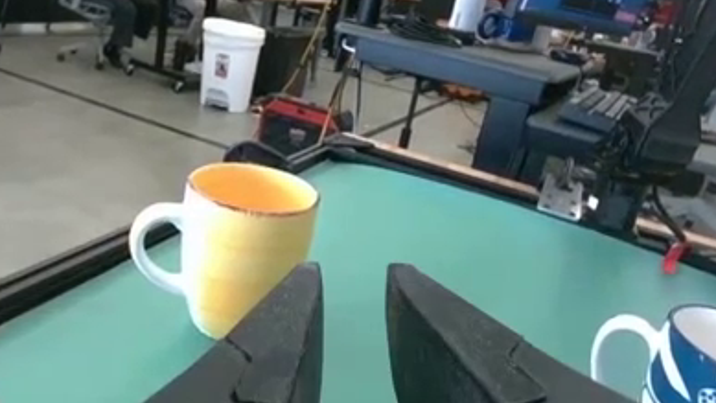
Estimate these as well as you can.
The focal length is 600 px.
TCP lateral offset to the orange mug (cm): 5.4 to the left
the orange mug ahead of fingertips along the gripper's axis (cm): 23.6
